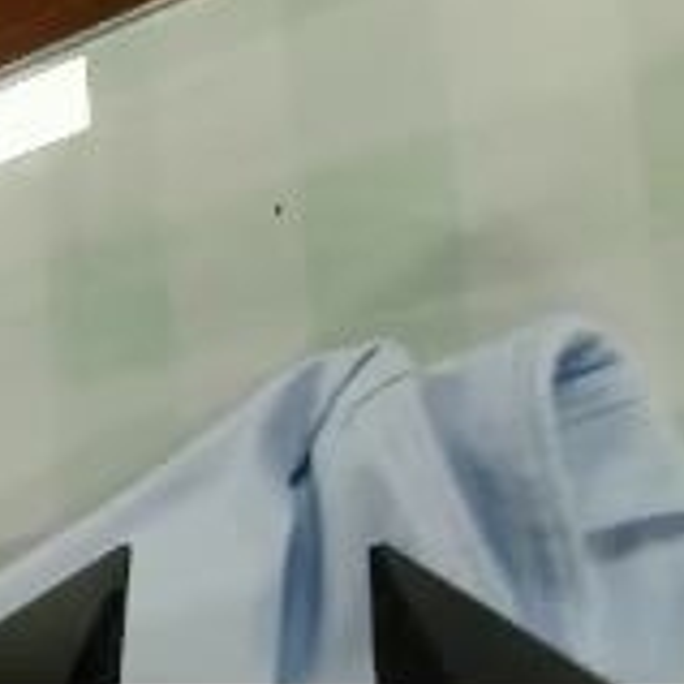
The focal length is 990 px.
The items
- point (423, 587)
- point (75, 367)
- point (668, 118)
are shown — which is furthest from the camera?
point (75, 367)

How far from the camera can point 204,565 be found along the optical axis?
0.24m

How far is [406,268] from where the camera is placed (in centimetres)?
23.3

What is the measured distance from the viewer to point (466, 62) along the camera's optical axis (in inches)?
9.18

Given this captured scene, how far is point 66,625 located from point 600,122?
5.97 inches

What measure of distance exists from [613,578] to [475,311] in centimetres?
6.4

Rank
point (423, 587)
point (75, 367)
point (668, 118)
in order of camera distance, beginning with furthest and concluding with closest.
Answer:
point (75, 367) → point (668, 118) → point (423, 587)

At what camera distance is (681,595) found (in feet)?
0.66

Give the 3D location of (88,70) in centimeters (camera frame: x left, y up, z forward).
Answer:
(7.3, 7.8, 28.2)

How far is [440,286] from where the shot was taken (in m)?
0.23

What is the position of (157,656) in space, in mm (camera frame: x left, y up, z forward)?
(46, -78, 238)

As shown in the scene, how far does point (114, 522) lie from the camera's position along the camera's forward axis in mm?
253

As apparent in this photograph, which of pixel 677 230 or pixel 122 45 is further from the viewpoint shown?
pixel 122 45

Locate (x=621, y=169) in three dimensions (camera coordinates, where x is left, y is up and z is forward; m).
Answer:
(-0.059, 0.036, 0.217)

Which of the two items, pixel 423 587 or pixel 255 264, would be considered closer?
pixel 423 587

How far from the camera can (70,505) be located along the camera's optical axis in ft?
0.85

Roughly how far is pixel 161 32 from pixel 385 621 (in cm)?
17.3

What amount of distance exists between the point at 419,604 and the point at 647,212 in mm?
100

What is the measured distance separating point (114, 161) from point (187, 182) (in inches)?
1.00

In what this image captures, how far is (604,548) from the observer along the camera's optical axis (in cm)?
20.5

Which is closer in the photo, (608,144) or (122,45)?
(608,144)

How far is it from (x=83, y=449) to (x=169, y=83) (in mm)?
101

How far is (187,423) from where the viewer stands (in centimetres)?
24.9
